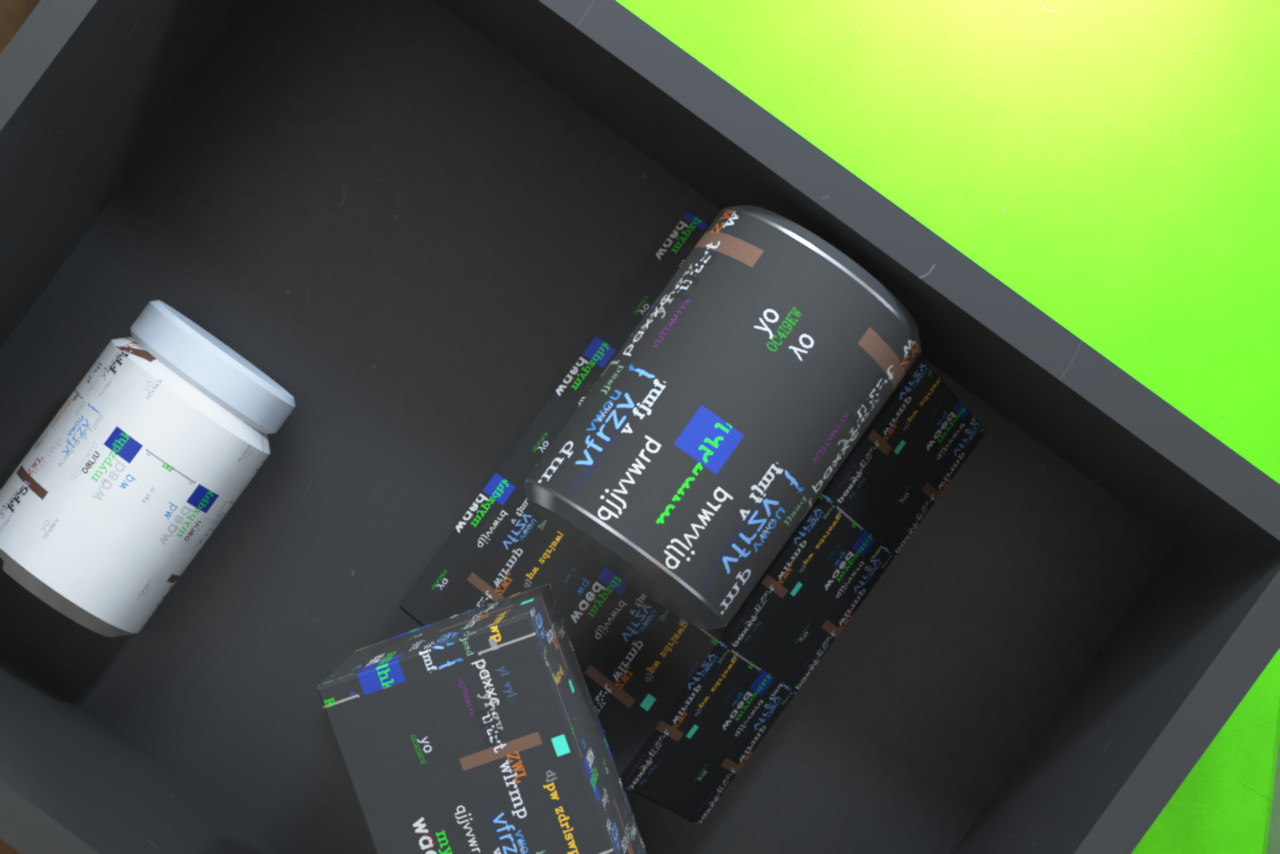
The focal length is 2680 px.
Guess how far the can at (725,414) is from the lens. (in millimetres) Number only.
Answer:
770
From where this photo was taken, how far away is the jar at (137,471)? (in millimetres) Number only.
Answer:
876
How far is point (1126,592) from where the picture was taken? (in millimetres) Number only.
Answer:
941
